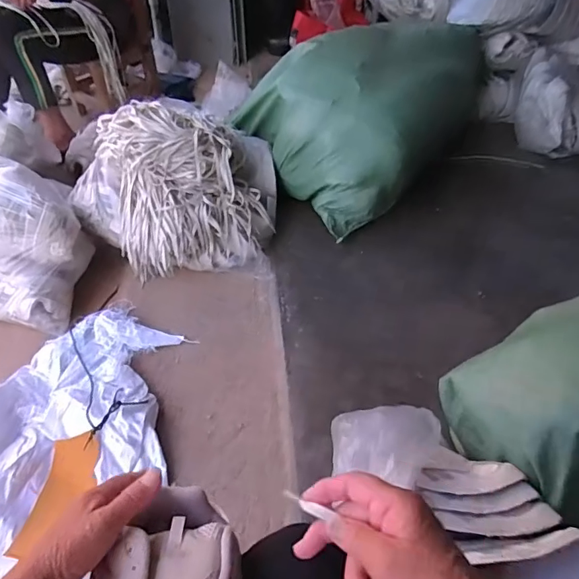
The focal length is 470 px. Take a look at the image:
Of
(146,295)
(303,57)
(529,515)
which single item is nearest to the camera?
(529,515)

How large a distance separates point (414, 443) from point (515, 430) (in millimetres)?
156

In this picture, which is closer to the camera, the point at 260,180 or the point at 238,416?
the point at 238,416

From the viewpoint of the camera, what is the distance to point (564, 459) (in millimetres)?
694

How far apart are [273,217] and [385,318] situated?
1.433ft

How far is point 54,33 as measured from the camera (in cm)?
164.2

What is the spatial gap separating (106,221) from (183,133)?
30.4cm

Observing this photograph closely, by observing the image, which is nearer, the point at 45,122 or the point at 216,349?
the point at 216,349

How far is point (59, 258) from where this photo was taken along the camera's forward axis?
1.15 m

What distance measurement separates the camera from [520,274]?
128.7cm

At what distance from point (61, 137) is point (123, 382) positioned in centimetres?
124.3

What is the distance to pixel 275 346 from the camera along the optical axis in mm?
1105

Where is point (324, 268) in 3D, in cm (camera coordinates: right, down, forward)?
(9.6, -5.8, 127.8)

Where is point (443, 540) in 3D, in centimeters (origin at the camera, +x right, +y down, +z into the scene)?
(9.7, 15.9, 29.9)

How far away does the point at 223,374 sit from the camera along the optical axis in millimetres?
1065

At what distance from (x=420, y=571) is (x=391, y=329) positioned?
0.90 meters

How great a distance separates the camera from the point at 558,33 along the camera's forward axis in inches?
63.84

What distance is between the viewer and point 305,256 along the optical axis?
1286mm

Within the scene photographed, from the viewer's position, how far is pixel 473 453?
0.86 m

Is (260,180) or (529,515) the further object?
(260,180)

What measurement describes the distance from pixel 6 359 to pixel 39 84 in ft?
3.48

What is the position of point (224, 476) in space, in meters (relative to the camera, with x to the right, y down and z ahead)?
(-0.123, 0.355, 0.896)

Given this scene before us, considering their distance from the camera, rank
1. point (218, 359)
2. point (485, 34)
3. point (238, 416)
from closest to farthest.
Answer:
point (238, 416) < point (218, 359) < point (485, 34)
